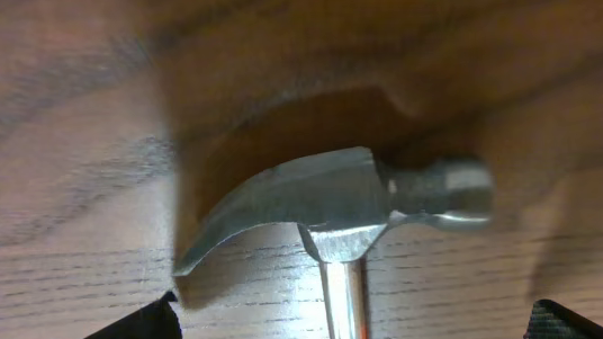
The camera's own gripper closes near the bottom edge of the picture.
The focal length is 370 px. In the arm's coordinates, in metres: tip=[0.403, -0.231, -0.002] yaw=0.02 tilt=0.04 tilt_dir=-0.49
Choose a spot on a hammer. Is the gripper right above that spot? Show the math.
Hammer: at (332, 192)
Going straight down, the gripper lands at: (348, 312)
Offset right in the picture ≈ -0.004 m
Offset up in the picture ≈ 0.041 m
Picture right, in the arm's axes = (cos(yaw), sin(yaw)) = (cos(0.02), sin(0.02)) = (1.000, 0.020)
Picture up, in the arm's axes = (-sin(yaw), cos(yaw)) = (-0.020, 1.000)
Move = offset right × picture right + offset up × picture up = -0.004 × (1.000, 0.020) + 0.041 × (-0.020, 1.000) = (-0.005, 0.041) m
Target = tip + move = (0.403, -0.231) + (-0.005, 0.041) = (0.398, -0.190) m
Distance to move = √((-0.005)² + 0.041²) = 0.041 m
Lined up (within 0.02 m)? 0.041 ≥ 0.02, so no
